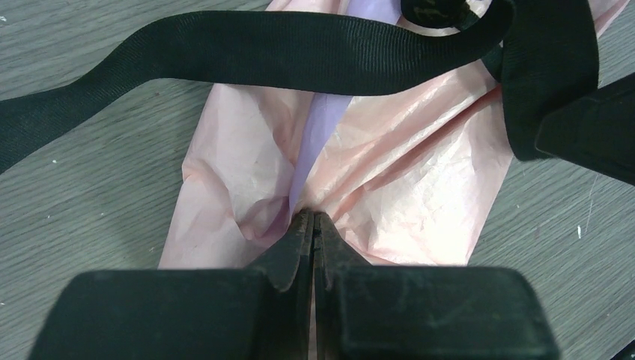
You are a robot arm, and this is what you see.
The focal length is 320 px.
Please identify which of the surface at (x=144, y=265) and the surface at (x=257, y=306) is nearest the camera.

surface at (x=257, y=306)

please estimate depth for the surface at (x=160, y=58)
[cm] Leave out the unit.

12.3

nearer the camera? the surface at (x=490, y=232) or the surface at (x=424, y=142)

surface at (x=424, y=142)

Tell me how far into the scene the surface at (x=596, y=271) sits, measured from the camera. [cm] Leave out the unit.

21.0

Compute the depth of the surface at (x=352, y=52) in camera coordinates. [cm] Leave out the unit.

11.2

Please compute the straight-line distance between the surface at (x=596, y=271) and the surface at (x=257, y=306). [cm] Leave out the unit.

26.3

